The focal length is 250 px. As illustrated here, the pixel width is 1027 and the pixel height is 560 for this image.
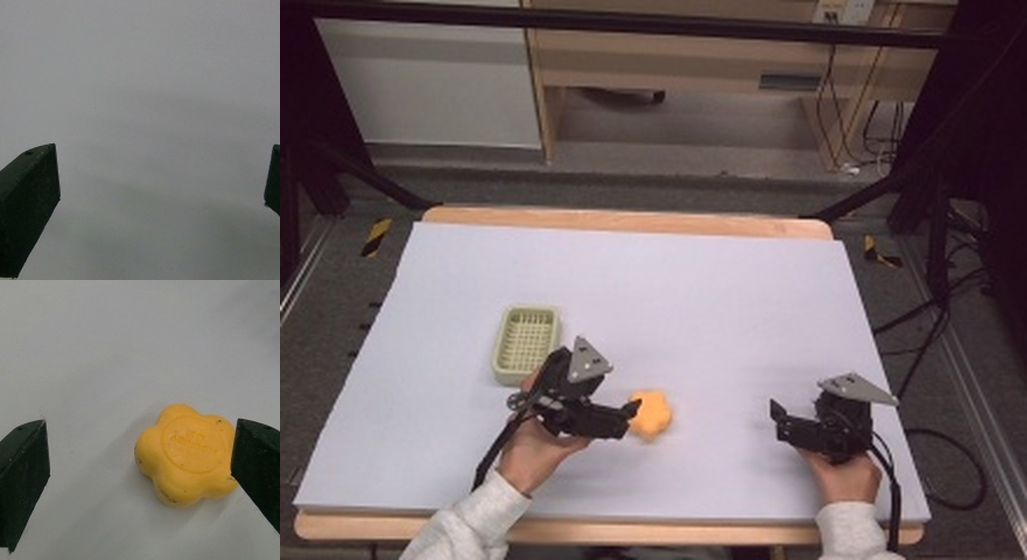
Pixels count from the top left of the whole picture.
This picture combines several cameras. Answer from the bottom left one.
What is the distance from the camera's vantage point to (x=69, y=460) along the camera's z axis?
0.579 ft

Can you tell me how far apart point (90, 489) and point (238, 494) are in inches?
3.90

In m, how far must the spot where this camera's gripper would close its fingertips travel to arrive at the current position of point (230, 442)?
0.073

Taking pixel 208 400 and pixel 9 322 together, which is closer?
pixel 208 400

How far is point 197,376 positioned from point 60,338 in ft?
0.442

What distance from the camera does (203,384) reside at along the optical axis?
0.224 metres

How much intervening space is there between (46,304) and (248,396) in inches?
8.80

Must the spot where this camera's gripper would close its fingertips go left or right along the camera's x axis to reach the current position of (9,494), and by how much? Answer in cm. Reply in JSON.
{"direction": "left", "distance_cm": 3.3}

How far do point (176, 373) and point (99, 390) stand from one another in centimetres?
7.0

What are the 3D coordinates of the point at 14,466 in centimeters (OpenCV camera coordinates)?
(-3.6, 1.3, 6.9)

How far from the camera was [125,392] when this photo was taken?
0.697 feet

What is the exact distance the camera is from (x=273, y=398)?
222mm

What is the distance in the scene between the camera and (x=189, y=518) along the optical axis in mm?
164

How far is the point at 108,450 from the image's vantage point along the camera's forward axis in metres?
0.183

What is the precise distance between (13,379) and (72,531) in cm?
13.7

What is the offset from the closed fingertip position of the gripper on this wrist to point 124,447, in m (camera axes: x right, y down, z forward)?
(-0.010, 0.013, 0.072)

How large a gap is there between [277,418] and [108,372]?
143mm

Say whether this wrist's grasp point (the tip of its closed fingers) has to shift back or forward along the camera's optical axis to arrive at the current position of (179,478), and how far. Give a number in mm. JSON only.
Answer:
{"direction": "forward", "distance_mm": 29}

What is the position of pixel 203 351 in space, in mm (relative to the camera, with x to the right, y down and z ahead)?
(59, -64, 245)

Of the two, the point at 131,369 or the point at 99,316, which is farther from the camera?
the point at 99,316

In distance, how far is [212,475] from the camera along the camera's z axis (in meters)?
0.146

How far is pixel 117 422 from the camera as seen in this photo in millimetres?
196

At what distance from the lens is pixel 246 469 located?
0.311 feet

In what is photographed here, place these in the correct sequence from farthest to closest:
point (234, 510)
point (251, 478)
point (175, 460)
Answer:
point (234, 510) > point (175, 460) > point (251, 478)

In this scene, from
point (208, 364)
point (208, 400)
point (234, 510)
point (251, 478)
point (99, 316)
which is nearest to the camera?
point (251, 478)

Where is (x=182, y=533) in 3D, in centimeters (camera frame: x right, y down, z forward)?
(2.6, 7.0, 15.9)

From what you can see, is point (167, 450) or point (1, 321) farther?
point (1, 321)
